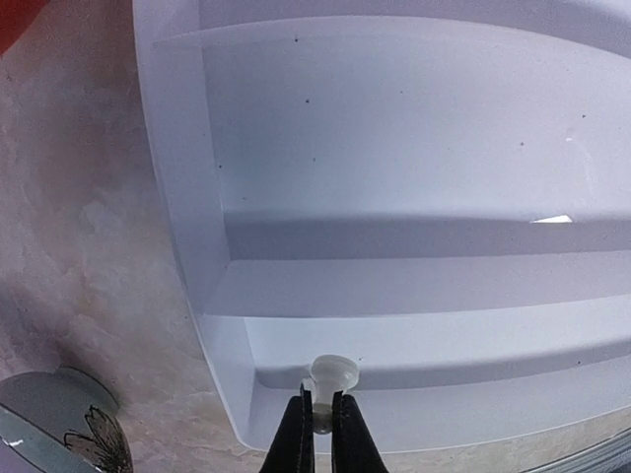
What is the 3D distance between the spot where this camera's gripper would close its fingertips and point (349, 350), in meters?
0.060

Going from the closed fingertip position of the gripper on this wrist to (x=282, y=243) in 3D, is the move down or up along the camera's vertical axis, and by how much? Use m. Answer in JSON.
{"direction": "up", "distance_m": 0.048}

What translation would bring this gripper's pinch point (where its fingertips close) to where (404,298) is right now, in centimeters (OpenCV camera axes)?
(2.9, -3.0, 2.1)

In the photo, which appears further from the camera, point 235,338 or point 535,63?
point 235,338

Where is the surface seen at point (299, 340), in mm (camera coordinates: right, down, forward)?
(-8, 46, 151)

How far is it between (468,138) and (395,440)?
5.37 inches

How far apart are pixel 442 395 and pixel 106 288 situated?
177mm

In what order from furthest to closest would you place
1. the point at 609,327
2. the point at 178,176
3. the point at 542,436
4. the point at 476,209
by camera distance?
the point at 542,436
the point at 609,327
the point at 476,209
the point at 178,176

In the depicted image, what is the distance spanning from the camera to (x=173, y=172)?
8.7 centimetres

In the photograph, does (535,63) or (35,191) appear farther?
(35,191)

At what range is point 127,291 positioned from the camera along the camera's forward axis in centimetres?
14.6

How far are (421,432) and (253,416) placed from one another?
82 mm

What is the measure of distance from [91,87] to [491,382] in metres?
0.233

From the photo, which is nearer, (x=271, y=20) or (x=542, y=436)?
(x=271, y=20)

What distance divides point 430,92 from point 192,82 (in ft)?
0.241

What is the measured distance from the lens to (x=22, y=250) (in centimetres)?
14.0

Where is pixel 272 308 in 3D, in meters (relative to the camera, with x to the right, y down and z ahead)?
(-0.015, 0.024, 0.113)

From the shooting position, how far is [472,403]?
0.511ft

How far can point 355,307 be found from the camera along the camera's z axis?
11.4 cm

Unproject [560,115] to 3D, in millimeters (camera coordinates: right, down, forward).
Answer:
(87, -43, 98)

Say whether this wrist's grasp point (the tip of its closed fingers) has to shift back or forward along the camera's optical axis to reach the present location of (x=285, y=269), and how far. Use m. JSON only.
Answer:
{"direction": "forward", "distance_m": 0.034}

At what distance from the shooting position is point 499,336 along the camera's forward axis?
0.146 m

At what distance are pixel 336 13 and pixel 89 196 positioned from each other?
0.118 meters

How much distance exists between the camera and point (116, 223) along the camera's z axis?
0.129 meters

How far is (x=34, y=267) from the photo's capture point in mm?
145

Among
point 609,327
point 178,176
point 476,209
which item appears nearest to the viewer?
point 178,176

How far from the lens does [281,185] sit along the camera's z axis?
0.118 meters
